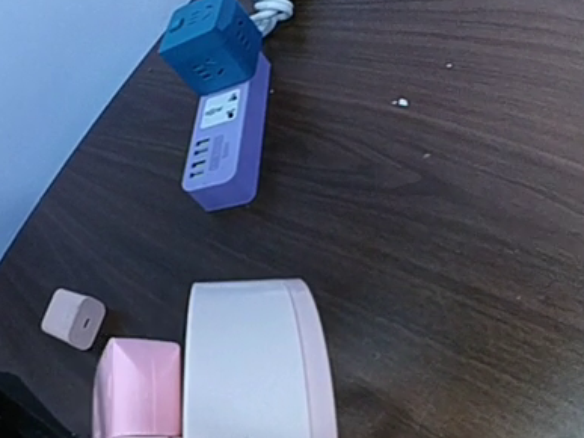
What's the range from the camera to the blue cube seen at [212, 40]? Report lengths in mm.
382

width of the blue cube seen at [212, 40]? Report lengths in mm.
76

